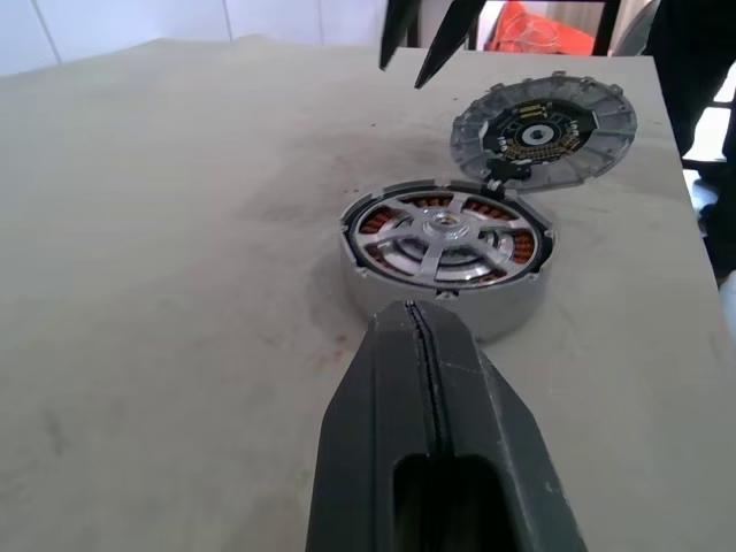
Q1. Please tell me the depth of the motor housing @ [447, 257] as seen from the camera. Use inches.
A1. 7.8 inches, roughly.

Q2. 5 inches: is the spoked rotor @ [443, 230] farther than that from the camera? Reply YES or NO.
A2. YES

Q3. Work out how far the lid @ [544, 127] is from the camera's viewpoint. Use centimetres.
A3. Close to 25.2 centimetres.

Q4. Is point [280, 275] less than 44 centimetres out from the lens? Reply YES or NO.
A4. YES

